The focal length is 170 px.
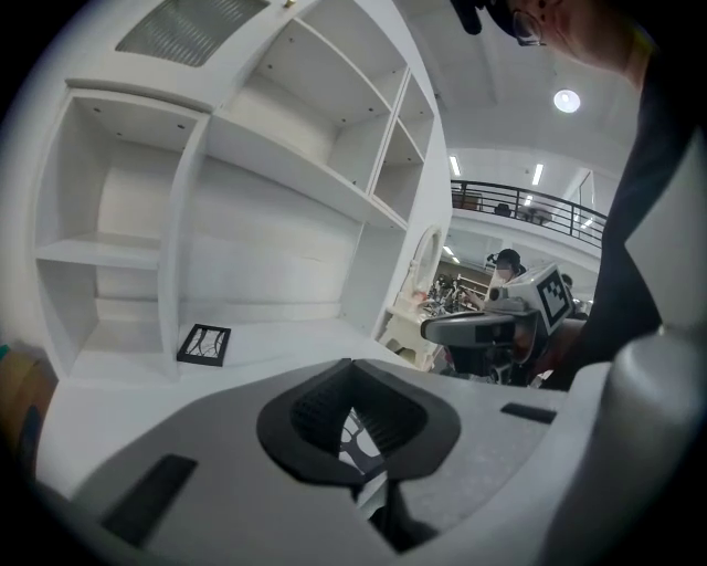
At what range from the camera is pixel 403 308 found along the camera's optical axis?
139.3 centimetres

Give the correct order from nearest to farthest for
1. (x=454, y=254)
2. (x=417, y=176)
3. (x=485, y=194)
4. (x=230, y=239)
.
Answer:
(x=230, y=239) → (x=417, y=176) → (x=485, y=194) → (x=454, y=254)

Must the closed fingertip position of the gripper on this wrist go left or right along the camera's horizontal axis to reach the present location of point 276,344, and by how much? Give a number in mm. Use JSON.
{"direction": "left", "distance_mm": 247}

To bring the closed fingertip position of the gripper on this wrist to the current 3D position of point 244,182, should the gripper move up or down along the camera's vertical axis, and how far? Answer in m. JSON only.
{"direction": "up", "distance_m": 0.346}

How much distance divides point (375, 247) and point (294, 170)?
491 millimetres

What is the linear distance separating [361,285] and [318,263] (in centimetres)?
23.3

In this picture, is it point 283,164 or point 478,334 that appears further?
point 283,164

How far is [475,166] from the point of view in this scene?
3279 millimetres

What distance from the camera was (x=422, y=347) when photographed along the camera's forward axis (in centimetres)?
114.2

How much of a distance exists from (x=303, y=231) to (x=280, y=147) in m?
0.36

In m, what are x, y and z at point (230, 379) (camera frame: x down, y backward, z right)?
(0.224, -0.293, -0.275)

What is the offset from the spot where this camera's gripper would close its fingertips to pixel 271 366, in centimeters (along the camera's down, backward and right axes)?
(17.5, -27.8, -22.2)

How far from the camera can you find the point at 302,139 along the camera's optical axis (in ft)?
1.51

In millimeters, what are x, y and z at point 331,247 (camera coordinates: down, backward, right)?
(-149, -731, -91)

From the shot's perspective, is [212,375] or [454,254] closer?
[212,375]

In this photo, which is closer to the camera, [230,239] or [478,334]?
[478,334]

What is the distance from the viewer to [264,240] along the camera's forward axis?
1.688 feet

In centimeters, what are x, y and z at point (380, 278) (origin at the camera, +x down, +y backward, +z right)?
(-1.1, -73.8, 12.6)

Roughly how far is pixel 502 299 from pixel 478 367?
0.10m

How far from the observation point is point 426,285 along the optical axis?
185.4 cm

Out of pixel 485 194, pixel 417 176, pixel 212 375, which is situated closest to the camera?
pixel 212 375

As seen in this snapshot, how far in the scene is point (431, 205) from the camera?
1365mm

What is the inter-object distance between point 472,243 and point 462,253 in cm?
69.1

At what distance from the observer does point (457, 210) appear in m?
3.60

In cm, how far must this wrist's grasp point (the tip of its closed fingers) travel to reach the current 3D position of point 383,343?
137.8

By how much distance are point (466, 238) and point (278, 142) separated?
5601 mm

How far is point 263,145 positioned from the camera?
0.817 ft
